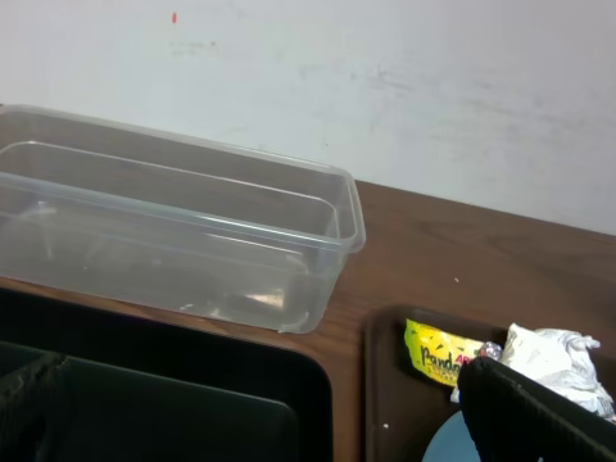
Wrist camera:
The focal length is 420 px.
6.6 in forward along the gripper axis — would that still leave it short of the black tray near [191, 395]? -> no
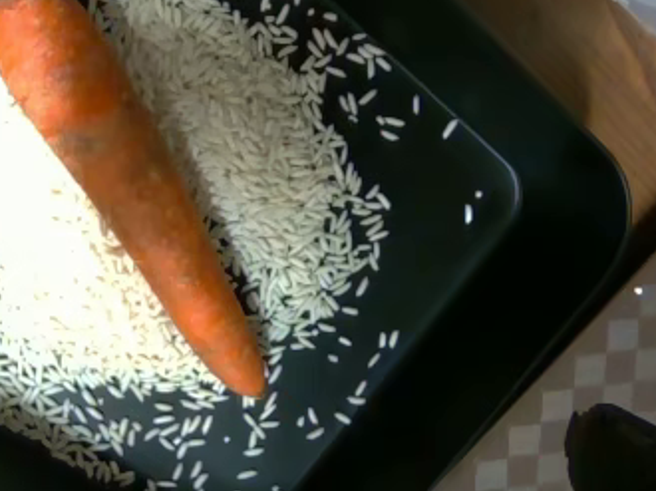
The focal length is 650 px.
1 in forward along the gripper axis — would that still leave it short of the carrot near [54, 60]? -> yes
